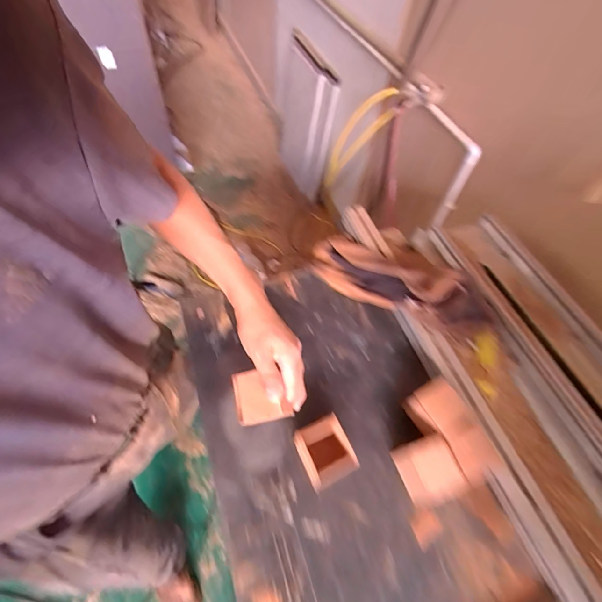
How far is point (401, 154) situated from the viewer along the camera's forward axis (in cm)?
120.1

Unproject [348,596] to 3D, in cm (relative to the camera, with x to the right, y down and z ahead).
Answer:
(5.9, 36.4, 41.4)

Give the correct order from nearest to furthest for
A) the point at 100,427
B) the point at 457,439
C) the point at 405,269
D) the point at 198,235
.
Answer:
the point at 100,427
the point at 198,235
the point at 457,439
the point at 405,269

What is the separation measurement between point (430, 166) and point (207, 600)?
150.7 centimetres

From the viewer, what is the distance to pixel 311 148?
1.82 meters

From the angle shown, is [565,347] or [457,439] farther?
[565,347]

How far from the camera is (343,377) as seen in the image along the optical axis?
57.4 cm

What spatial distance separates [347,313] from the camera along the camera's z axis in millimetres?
638

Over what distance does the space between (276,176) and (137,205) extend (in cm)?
184.9

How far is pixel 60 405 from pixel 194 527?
42.10 inches

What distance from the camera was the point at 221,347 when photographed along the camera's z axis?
22.99 inches

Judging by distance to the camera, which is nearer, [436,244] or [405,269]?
[405,269]

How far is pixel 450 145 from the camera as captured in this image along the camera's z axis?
0.94 metres

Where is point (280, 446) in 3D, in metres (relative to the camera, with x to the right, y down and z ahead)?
(-0.031, 0.218, 0.504)

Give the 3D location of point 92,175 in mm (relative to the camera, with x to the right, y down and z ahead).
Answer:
(-156, -94, 251)

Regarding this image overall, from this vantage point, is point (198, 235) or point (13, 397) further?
point (198, 235)

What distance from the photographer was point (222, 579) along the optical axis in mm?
1049

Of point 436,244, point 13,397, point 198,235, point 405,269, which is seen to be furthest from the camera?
point 436,244

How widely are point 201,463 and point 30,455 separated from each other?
105.3cm

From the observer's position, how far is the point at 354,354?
599mm

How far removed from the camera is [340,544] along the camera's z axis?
0.44 metres

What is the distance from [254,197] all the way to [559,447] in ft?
5.89

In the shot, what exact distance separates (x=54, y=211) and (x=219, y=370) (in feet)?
1.22
